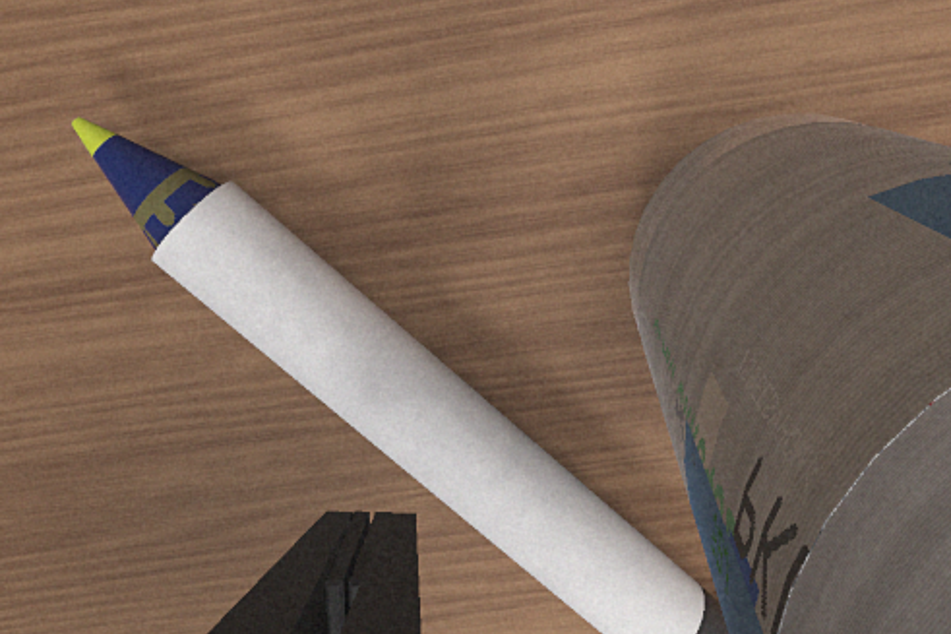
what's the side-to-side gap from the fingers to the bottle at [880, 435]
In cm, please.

For the bottle at [880, 435]: 4.4 centimeters to the right.

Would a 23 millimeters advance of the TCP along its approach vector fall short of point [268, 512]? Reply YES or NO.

YES

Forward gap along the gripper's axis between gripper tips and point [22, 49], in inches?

Around 1.3 inches to go.

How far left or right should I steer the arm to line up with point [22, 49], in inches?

Around 2.4 inches to the left.

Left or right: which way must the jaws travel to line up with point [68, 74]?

Left, judging by the image.

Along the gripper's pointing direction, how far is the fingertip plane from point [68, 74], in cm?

About 3.4 centimeters, forward only.

